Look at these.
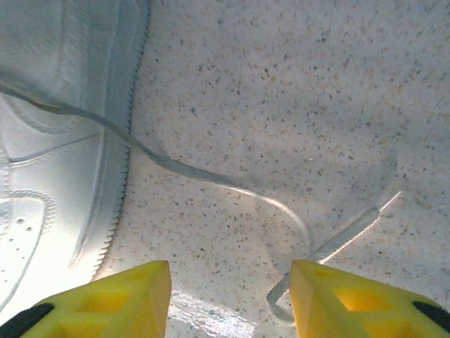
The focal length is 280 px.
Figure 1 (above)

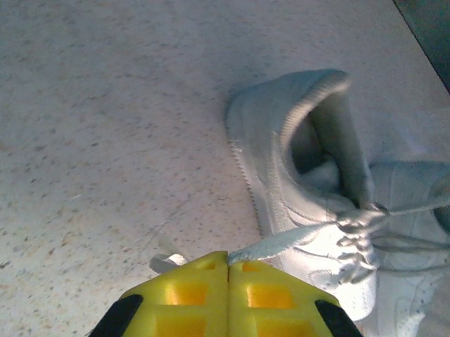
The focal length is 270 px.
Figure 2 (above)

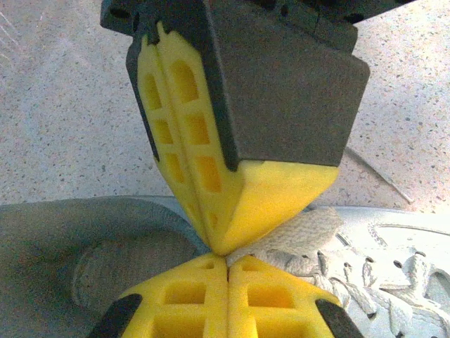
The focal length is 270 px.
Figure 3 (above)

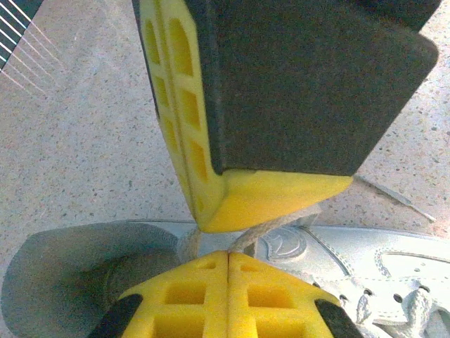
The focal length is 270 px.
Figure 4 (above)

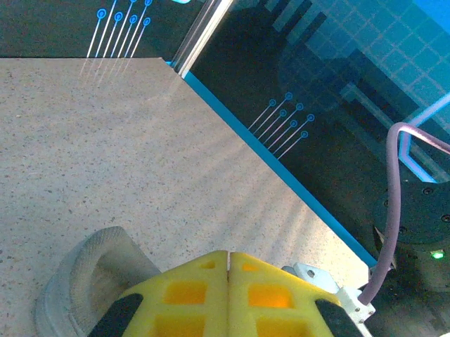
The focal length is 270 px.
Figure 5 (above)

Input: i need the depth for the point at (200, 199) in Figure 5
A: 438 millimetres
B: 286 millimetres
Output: A
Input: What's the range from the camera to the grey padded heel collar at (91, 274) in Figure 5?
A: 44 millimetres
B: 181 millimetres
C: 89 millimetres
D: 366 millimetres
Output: B
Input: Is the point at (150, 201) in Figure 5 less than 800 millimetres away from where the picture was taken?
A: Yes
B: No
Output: A
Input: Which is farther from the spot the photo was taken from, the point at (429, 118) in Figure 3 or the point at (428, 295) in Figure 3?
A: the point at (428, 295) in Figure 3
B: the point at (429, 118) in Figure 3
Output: B
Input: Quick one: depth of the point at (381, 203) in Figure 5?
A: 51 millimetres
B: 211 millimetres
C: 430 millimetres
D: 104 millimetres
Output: B
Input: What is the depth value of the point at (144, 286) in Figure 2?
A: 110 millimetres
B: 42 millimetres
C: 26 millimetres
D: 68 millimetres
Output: D
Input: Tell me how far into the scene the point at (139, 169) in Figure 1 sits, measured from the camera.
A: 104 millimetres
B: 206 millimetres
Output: B
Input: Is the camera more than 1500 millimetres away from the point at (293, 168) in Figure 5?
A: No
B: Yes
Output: A
